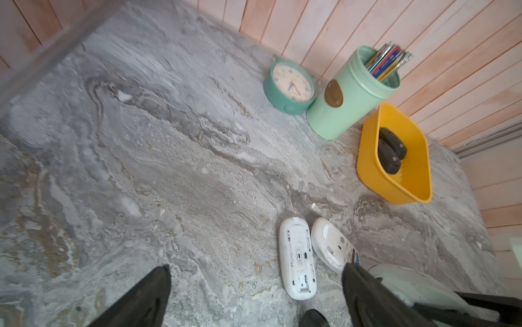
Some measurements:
Looking at this photo, what's the depth of the white mouse near (296, 256) (mm)?
Maybe 278 mm.

I want to know the distance between the gripper fingertips and the green clock near (289, 85). In mm, please.
approx 388 mm

